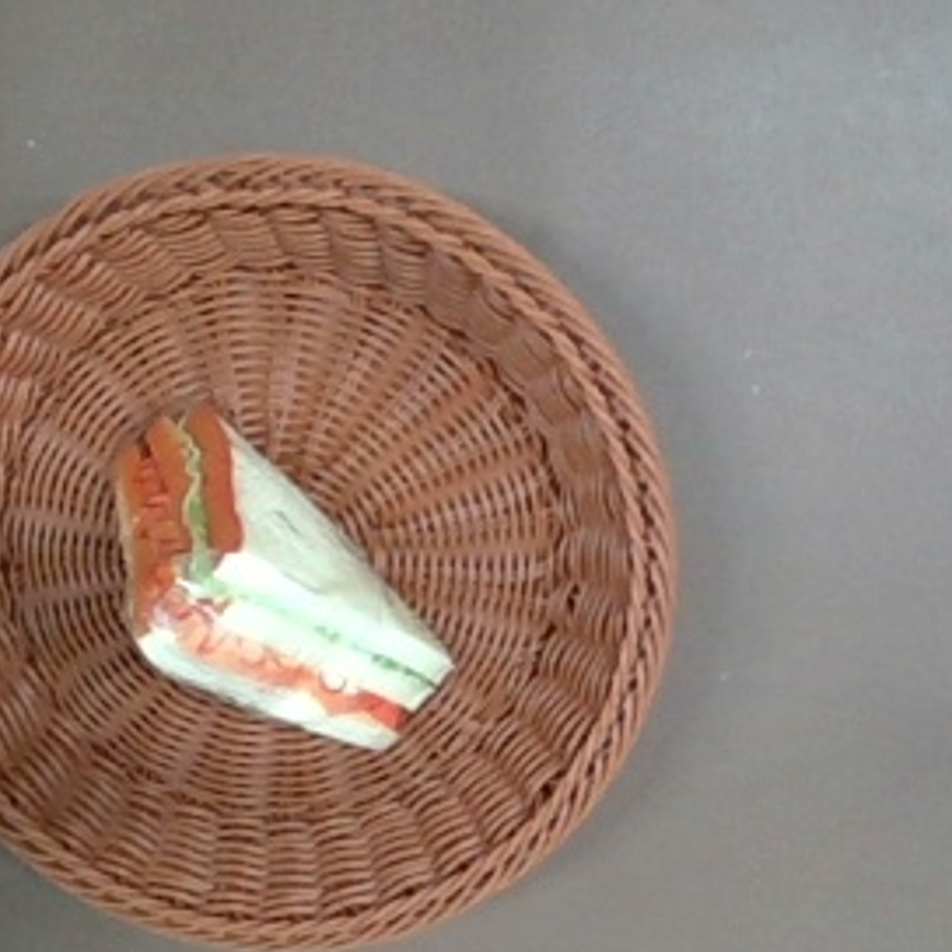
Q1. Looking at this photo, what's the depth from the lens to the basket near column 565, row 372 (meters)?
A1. approximately 0.475 meters

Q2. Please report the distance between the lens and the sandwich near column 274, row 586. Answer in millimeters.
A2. approximately 422 millimeters

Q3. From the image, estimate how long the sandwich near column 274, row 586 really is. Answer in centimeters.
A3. approximately 14.7 centimeters

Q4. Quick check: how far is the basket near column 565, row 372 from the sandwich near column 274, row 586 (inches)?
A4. approximately 5.3 inches

